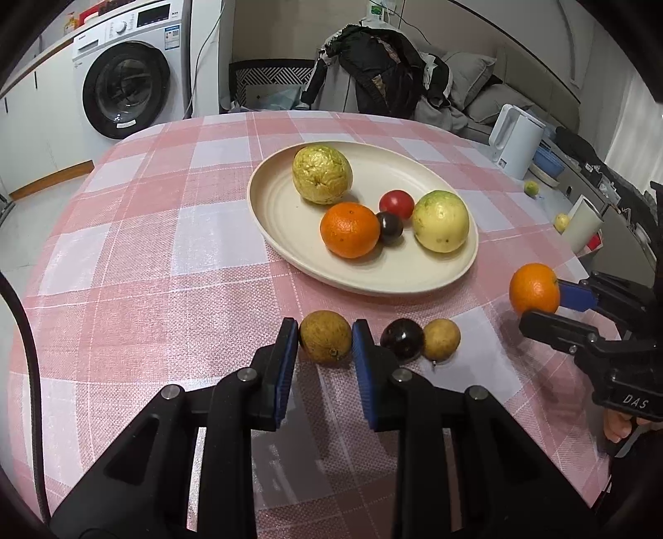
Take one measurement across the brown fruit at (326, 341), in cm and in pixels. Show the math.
Actual span ~ 2.8 cm
Opposite edges: (323, 309), (329, 365)
Span in pixels = sqrt((329 - 323)**2 + (365 - 309)**2) = 56 px
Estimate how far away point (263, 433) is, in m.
0.103
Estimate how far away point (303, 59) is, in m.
1.192
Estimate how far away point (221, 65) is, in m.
0.826
